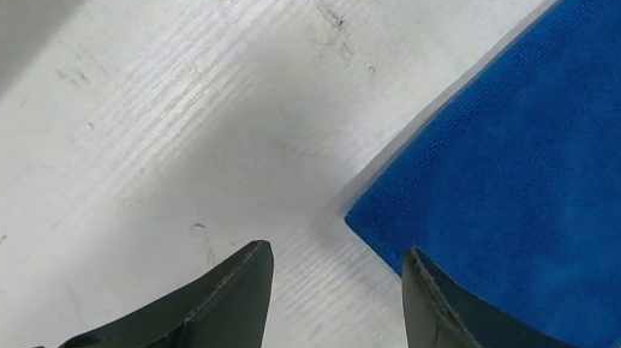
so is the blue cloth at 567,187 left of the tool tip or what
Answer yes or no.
no
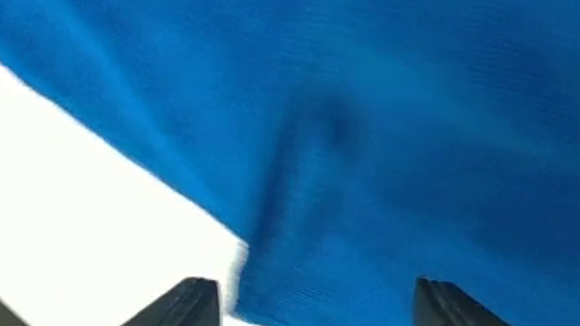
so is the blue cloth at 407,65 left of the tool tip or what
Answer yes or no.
no
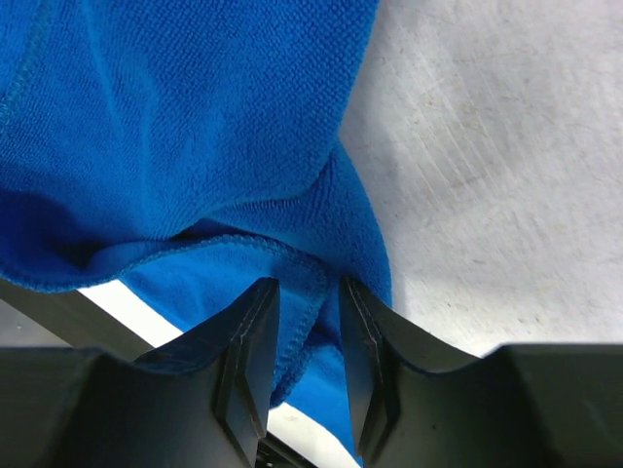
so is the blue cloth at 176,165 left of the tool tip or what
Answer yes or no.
yes
